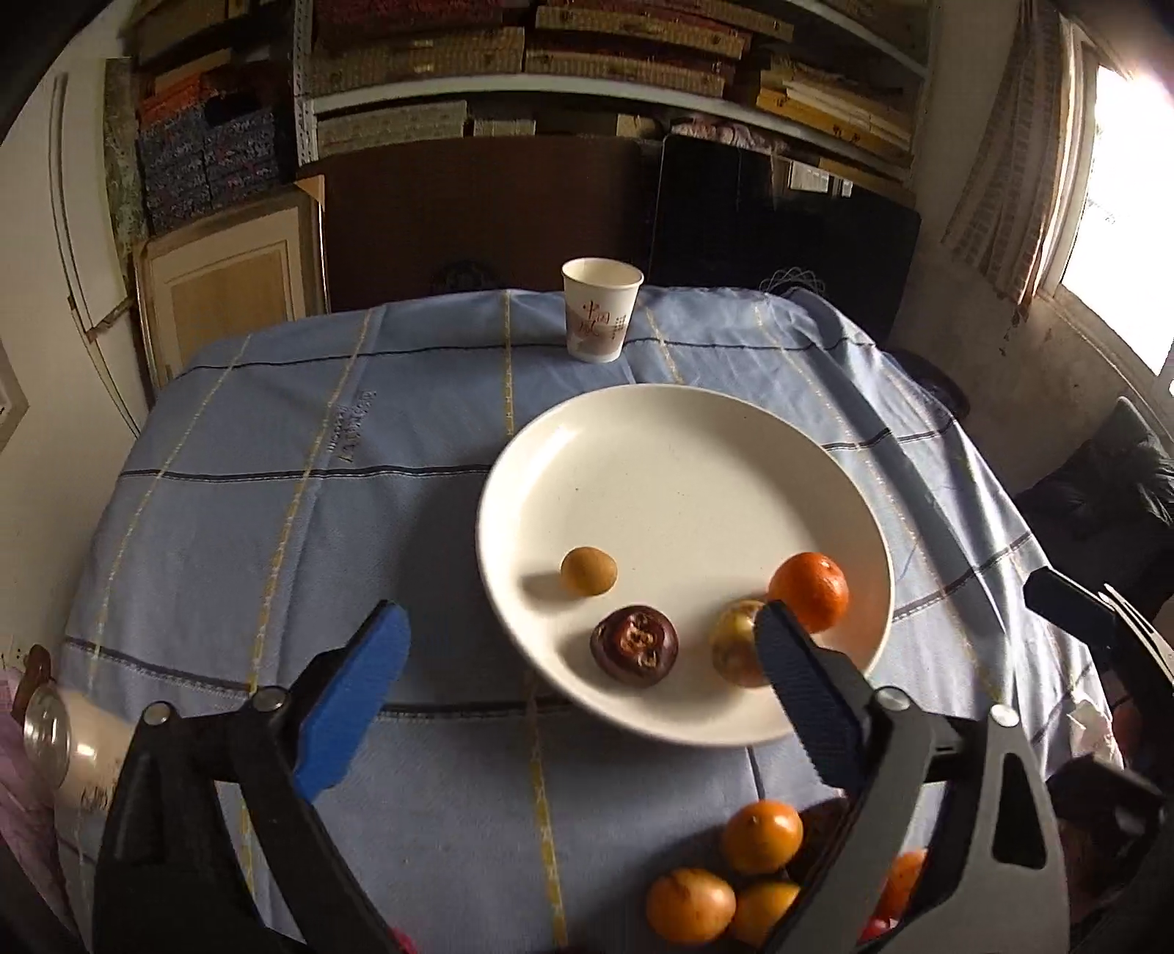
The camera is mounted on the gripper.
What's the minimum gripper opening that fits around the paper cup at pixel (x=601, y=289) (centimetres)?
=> Around 5.9 cm.
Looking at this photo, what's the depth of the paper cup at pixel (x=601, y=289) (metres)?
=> Around 0.354 m.
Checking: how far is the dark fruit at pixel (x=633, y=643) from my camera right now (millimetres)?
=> Around 202 mm.
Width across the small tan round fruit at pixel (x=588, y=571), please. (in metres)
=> Around 0.030 m.
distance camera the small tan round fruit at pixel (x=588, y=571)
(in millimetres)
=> Around 229 mm.
